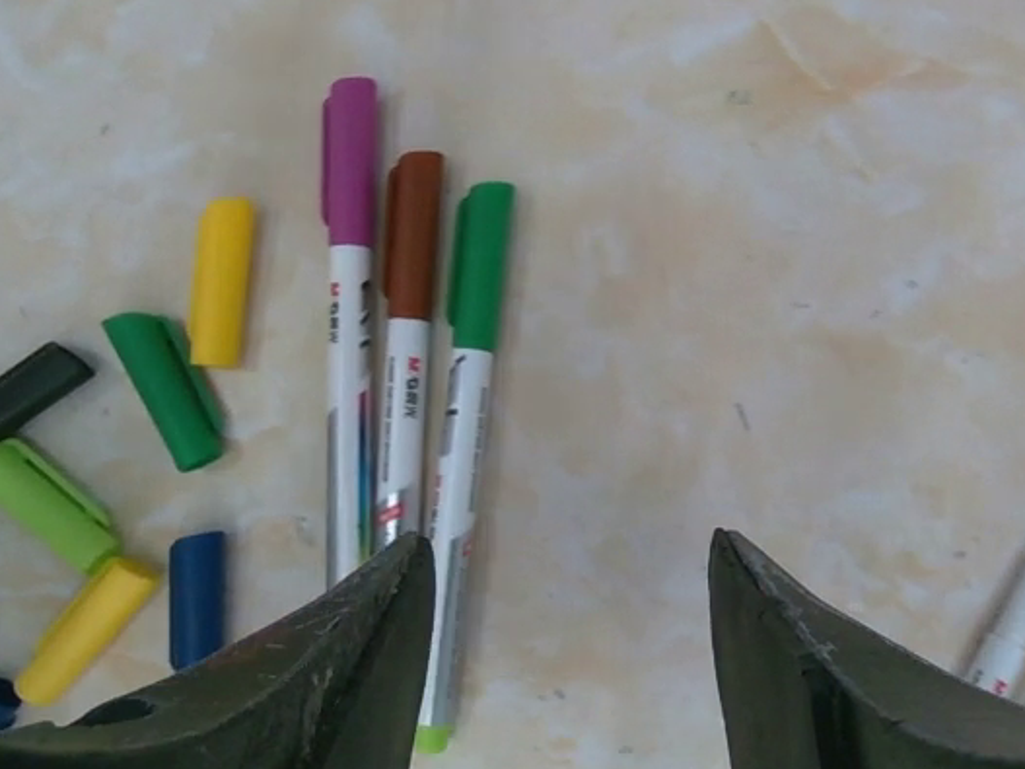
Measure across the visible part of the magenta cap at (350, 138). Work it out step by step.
Real size ≈ 4.1 cm
Opposite edges: (350, 78), (350, 244)
Size in the image = 244 − 78 = 166 px
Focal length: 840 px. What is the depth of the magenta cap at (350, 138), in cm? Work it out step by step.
Depth = focal length × real size / size in the image = 840 × 4.1 / 166 = 20.7 cm
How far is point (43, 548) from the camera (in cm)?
21.3
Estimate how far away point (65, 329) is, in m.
0.214
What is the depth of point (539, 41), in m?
0.218
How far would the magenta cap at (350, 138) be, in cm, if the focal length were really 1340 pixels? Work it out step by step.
Depth = focal length × real size / size in the image = 1340 × 4.1 / 166 = 33.1 cm
